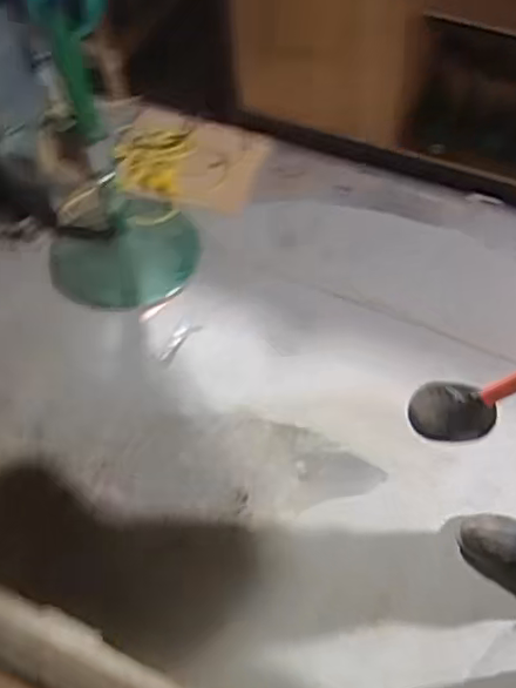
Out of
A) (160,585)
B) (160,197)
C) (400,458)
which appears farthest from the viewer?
(160,197)

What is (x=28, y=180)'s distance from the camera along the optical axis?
1995mm

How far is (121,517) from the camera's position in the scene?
4.790 ft

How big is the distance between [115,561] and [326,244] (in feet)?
3.400

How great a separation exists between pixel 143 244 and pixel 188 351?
39.5cm

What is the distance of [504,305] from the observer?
1.796 meters

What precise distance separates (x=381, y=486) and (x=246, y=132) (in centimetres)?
130.1

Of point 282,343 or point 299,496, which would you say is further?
point 282,343

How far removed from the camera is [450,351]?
1.689m

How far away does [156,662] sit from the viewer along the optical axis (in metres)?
1.239

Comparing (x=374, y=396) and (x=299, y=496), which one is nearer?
(x=299, y=496)

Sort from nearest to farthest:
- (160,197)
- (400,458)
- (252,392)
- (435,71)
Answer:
(400,458) → (252,392) → (435,71) → (160,197)

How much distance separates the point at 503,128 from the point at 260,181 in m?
0.706

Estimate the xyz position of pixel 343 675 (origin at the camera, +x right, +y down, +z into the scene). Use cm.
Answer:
(15.8, 61.3, 124.2)

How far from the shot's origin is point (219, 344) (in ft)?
5.604

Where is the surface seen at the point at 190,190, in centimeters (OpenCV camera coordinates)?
(-19.2, -44.4, 206.1)

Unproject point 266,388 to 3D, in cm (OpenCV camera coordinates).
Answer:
(2.4, 10.7, 164.0)

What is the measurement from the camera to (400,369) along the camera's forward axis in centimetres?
166.9

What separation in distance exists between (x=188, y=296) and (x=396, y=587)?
2.977 ft

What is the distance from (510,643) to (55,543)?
914 millimetres

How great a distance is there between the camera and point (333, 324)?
1.776 metres

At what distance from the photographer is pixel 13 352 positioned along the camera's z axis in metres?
1.857

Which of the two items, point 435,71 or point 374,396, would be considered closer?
point 374,396
